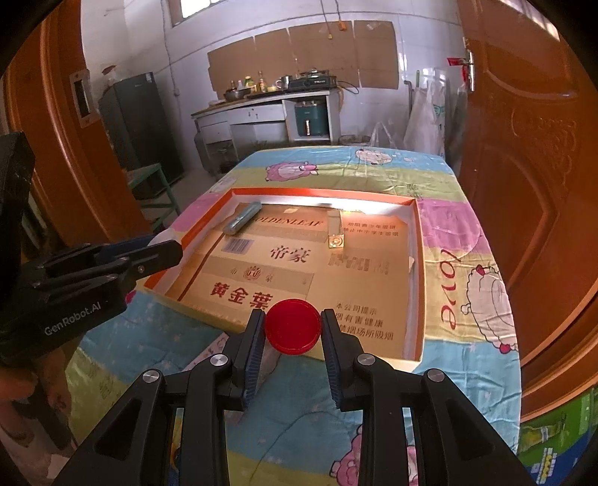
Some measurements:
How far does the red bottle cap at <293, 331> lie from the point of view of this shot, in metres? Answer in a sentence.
Seen from the camera, the red bottle cap at <293, 331> lies at a depth of 0.115 m.
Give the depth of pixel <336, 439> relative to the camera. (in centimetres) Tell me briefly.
Pixel <336, 439> appears at a camera distance of 13.1 cm.
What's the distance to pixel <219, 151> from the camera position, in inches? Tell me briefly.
Along the camera's viewing axis, pixel <219, 151> is 75.0 in out.
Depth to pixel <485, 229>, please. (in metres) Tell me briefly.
The z-distance from the camera to pixel <485, 229> is 0.599 m.
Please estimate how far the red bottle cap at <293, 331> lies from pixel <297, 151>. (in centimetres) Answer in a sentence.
The segment joining the red bottle cap at <293, 331> and pixel <297, 151> has a length of 56.8 cm.
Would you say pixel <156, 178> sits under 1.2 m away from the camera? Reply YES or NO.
NO
